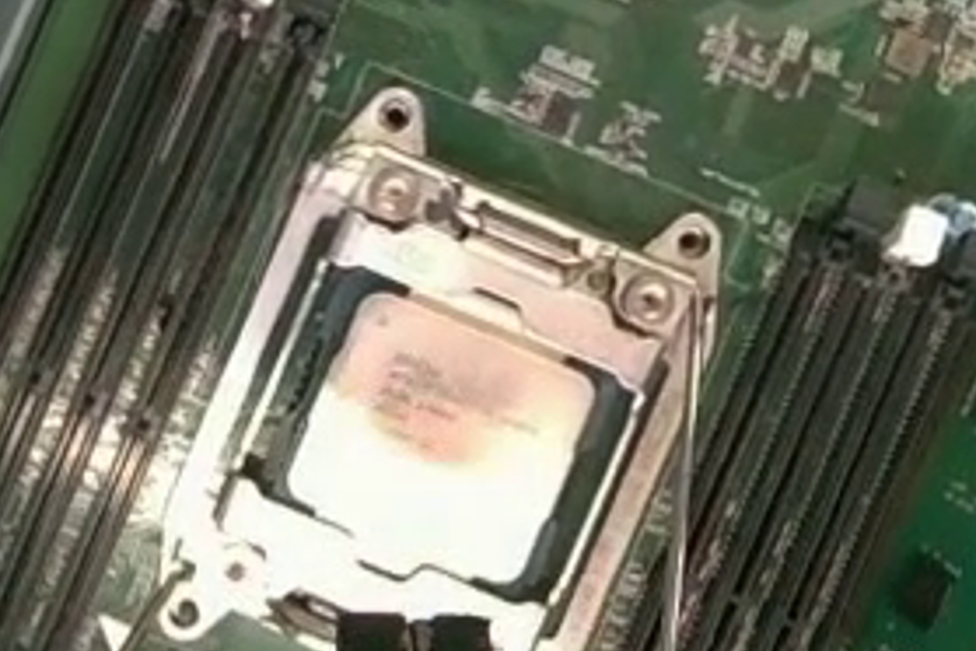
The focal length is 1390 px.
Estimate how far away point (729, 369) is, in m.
0.239
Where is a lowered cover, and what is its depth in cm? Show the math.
Location: (515, 246)
Edges: (235, 340), (649, 510)
Span in the image = sqrt((649 - 235)^2 + (510 - 340)^2) = 448 px
True span ≈ 7.7 cm
Distance = focal length * true span / span in the image = 1390 * 7.7 / 448 = 23.9 cm
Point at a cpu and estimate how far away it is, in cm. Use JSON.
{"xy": [428, 418], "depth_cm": 23.2}
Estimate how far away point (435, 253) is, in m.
0.233
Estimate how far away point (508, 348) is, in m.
0.232
